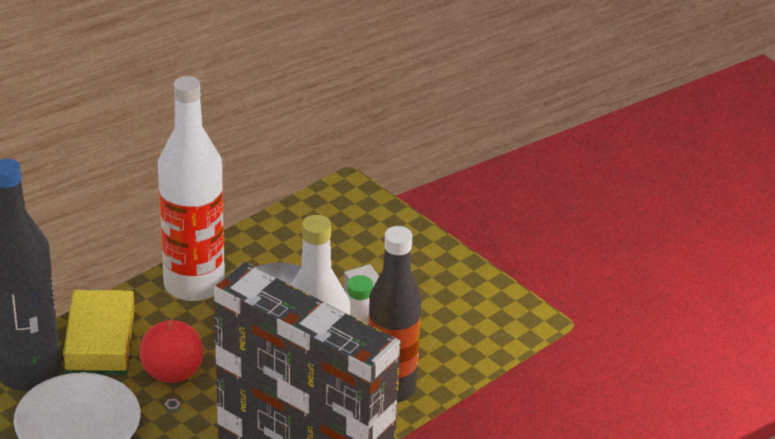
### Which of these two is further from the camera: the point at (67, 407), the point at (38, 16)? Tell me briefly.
The point at (38, 16) sits farther back.

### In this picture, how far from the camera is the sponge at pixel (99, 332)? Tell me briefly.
It's about 2.35 m away.

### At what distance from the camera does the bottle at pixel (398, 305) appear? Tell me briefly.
2.23 m, roughly.

